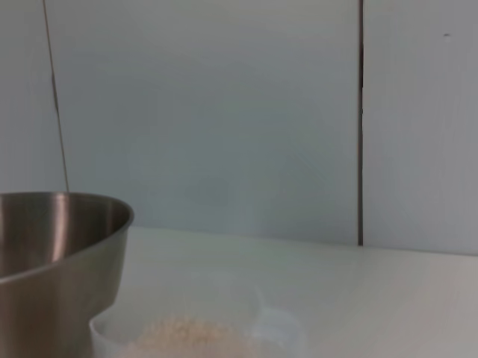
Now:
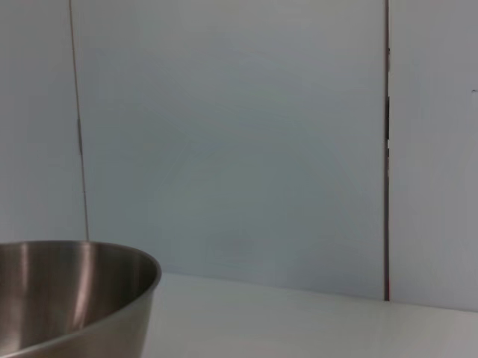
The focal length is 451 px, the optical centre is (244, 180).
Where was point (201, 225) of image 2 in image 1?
[180, 180]
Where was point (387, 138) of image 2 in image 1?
[361, 86]
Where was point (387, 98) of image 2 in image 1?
[361, 44]
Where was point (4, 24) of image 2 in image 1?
out of view
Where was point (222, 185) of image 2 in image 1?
[200, 139]
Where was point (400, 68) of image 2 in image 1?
[374, 14]
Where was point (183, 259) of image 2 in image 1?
[164, 214]
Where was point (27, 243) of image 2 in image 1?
[2, 195]
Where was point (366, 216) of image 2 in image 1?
[341, 166]
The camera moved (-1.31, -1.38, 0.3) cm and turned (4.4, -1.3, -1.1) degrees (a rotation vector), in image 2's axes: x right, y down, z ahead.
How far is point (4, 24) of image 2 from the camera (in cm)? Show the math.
Same point in image 1: out of view, so can't triangulate
Depth by eye ≈ 64.4 cm
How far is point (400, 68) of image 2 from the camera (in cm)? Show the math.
Same point in image 1: (374, 14)
Lens distortion: small
With the camera's turn undone = (374, 14) rotated by (-4.4, 1.3, 1.1) degrees = (385, 54)
Disparity in x = 385 − 400 = -15 px
Pixels from centre = 385 − 244 = 141 px
Depth = (focal length × move right − pixels from centre × move ahead) ÷ disparity = (451 × (-1.31) − 141 × 0.3) ÷ (-15) = (-590.81 − 42.3) ÷ (-15) = -633.11 ÷ (-15) = 42.2 cm
